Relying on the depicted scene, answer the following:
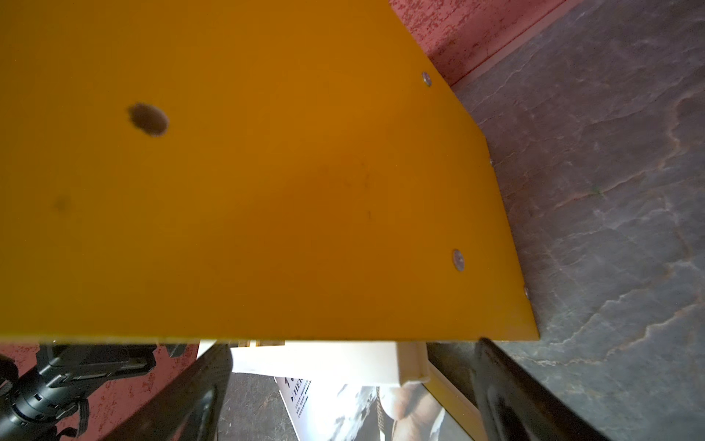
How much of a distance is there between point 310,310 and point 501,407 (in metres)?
0.068

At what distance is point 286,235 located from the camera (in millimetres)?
62

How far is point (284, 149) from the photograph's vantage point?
69 millimetres

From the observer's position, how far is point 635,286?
0.174m

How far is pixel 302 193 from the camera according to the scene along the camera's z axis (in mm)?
69

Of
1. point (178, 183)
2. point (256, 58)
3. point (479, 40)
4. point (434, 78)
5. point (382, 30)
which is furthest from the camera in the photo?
point (479, 40)

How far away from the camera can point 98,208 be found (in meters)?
0.039

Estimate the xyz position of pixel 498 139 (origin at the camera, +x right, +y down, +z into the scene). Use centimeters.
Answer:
(16.8, -7.9, 27.5)

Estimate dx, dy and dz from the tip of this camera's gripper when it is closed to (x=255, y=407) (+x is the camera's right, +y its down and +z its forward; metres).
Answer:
(-0.174, 0.285, 0.369)

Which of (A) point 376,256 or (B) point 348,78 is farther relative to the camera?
(B) point 348,78

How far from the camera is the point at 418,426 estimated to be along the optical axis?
205mm

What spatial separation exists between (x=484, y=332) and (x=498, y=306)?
0.109 ft

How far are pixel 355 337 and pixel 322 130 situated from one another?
61 millimetres

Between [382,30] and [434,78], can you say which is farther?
[434,78]

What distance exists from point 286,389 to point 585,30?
1.693 ft

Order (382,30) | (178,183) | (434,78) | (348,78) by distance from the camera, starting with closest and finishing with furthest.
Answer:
(178,183) < (348,78) < (382,30) < (434,78)

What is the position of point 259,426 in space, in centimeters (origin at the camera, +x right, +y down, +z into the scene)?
(-15.7, 34.8, 43.9)

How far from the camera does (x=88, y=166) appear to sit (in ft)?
0.130

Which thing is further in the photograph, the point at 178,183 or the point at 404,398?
the point at 404,398

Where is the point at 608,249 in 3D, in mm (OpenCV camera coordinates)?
(200, 24, 189)

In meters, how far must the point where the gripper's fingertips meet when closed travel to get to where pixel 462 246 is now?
0.086

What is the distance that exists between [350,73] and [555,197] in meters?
0.223

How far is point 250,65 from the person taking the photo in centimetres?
6.9

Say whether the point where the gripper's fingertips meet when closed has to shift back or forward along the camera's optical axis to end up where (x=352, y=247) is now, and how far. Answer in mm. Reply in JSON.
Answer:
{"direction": "back", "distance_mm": 18}

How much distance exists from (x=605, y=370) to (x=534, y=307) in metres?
0.052

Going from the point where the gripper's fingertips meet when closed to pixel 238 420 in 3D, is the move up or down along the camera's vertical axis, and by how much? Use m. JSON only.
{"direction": "down", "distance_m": 0.331}

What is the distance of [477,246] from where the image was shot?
16.0cm
